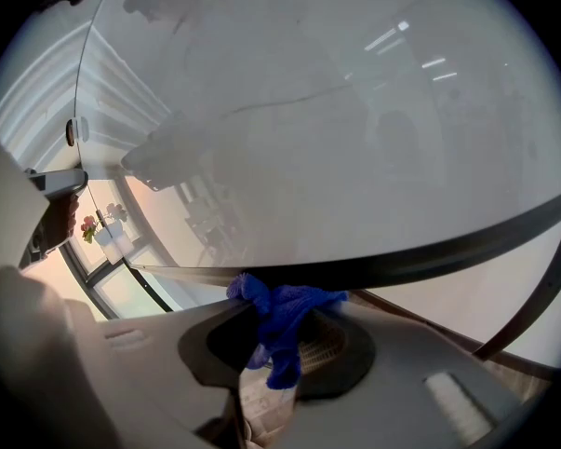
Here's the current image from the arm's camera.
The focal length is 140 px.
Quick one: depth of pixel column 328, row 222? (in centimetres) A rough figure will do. approximately 6 centimetres
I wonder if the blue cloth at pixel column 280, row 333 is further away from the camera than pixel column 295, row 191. yes
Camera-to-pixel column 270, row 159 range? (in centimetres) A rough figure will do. approximately 6 centimetres
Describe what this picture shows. A wrist or gripper camera view shows a blue cloth held by the gripper in front of a large, glossy white surface with a dark lower edge, with flowers and a window off to the left.
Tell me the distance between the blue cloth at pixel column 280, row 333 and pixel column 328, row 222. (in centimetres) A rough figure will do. approximately 9 centimetres
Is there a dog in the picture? No
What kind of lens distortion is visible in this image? Wide-angle, fisheye-like curving
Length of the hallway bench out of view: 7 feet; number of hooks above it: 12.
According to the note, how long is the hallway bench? 7 feet
